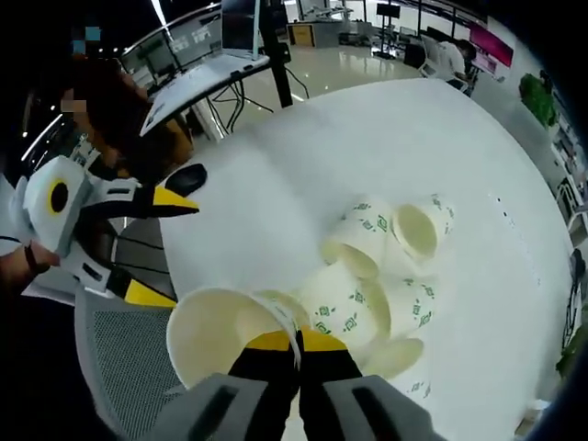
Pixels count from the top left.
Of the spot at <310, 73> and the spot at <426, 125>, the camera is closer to the spot at <426, 125>.
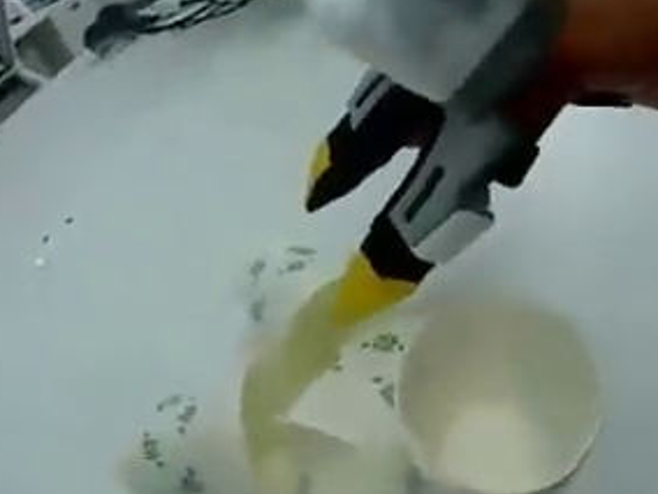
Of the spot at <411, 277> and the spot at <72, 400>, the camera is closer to the spot at <411, 277>.
